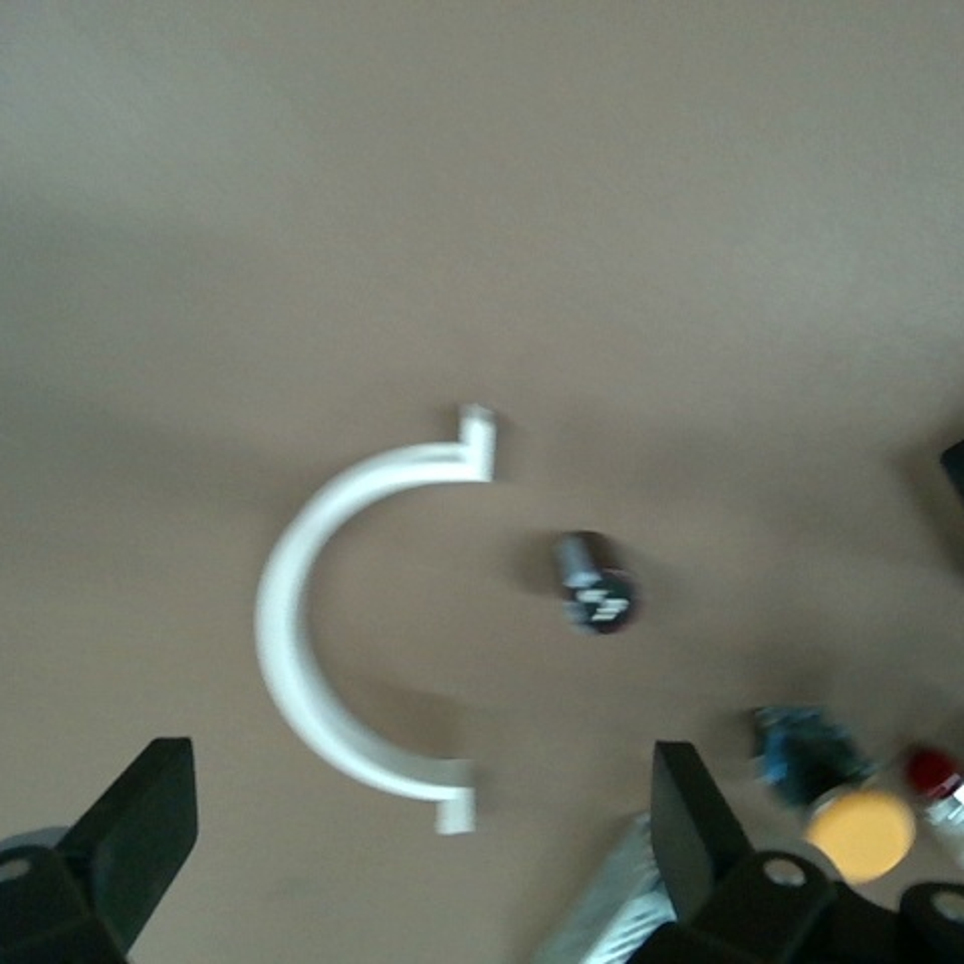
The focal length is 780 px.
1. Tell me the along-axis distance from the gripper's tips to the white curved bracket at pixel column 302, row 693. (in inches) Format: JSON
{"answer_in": 6.7}
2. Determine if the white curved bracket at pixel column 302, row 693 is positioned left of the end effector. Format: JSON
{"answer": true}
